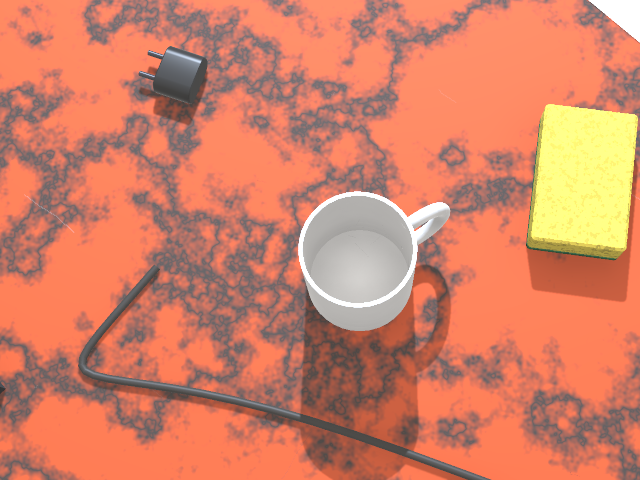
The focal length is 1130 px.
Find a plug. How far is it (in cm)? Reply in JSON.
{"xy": [178, 74], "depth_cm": 90.0}
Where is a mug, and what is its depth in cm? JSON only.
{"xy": [363, 257], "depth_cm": 87.6}
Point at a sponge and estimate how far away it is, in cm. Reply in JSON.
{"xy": [582, 182], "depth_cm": 85.2}
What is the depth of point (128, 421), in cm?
85.9
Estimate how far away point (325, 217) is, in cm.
81.3
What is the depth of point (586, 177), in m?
0.85
